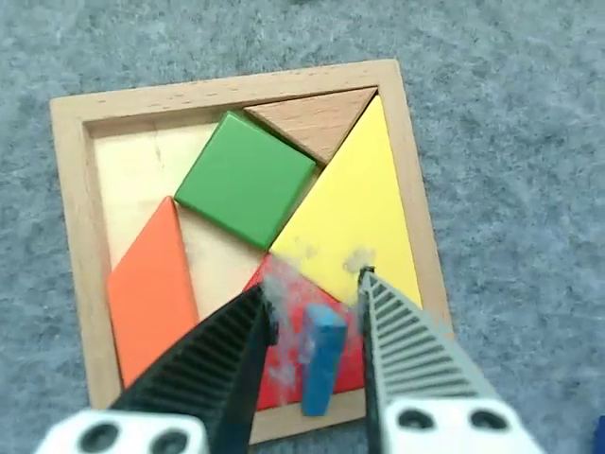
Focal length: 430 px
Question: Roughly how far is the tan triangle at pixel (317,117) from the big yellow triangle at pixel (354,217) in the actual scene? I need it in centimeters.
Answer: 3.7 cm

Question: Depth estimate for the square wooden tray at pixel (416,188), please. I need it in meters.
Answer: The square wooden tray at pixel (416,188) sits about 0.151 m away.

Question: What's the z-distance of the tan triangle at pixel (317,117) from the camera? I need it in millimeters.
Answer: Depth: 149 mm.

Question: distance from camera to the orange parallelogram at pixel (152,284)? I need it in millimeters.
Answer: That's 136 mm.

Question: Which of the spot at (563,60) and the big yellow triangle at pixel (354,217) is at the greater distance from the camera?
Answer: Probably the spot at (563,60).

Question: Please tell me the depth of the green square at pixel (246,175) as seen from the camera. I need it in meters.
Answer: Its depth is about 0.143 m.

